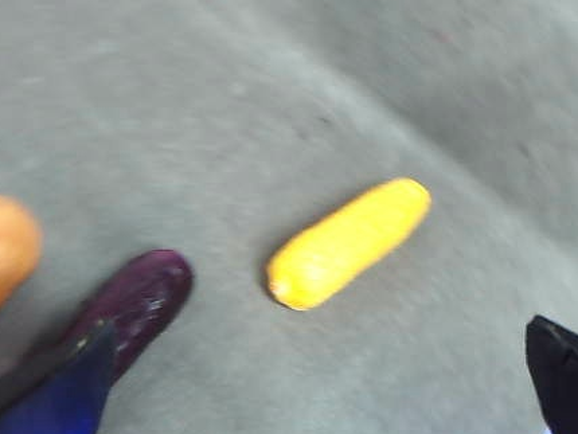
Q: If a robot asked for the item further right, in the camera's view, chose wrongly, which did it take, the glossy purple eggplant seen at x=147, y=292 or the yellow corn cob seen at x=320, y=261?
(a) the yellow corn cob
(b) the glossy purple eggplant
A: b
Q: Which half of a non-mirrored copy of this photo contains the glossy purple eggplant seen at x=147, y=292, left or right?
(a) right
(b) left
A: b
